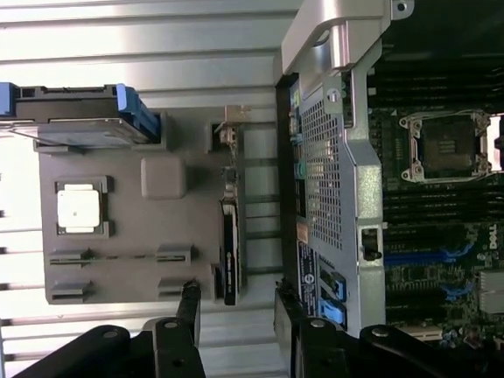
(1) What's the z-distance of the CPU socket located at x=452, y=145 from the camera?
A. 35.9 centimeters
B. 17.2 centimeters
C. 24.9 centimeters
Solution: A. 35.9 centimeters
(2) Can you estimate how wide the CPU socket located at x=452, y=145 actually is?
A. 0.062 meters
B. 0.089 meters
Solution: B. 0.089 meters
